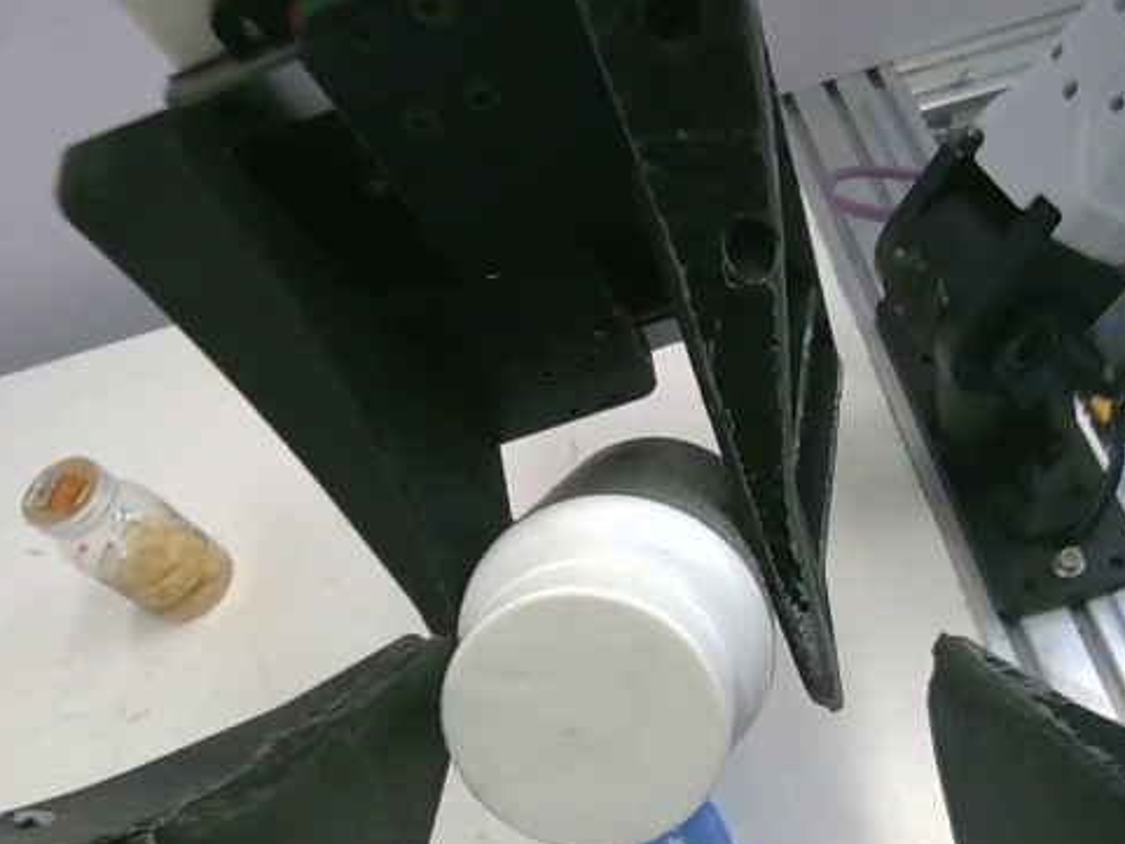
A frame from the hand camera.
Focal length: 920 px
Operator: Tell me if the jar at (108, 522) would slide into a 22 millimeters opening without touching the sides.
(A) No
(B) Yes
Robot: (A)
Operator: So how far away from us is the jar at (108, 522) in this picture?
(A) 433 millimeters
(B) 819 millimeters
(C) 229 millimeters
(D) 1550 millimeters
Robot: (A)
